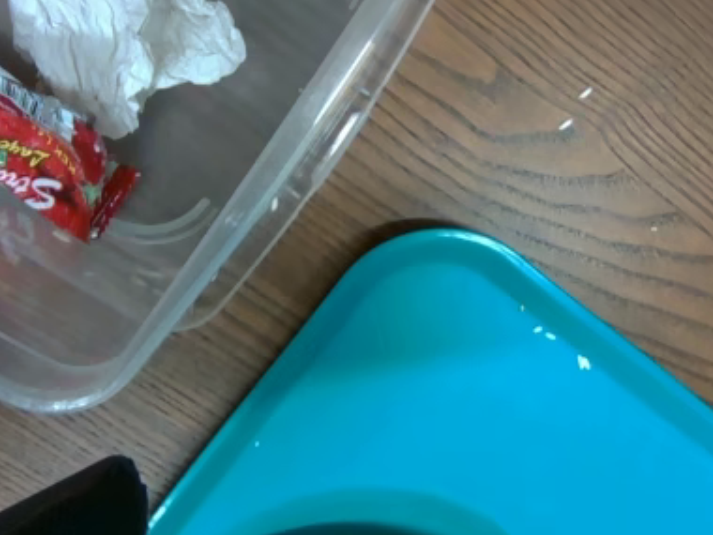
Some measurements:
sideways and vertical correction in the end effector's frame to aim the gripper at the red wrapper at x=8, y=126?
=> left by 13.5 cm / up by 3.1 cm
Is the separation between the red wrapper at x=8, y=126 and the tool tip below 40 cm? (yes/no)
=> yes
